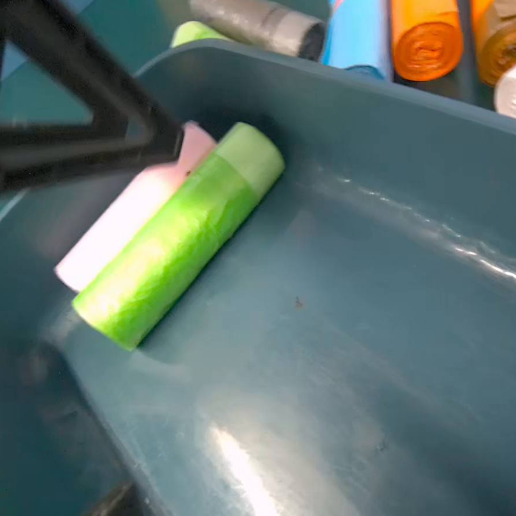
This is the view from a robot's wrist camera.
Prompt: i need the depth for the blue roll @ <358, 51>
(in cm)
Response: 25.7 cm.

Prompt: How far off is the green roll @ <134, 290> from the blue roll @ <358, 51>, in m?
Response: 0.201 m.

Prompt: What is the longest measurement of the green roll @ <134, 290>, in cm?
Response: 14.8 cm.

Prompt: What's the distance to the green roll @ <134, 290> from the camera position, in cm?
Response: 22.9 cm.

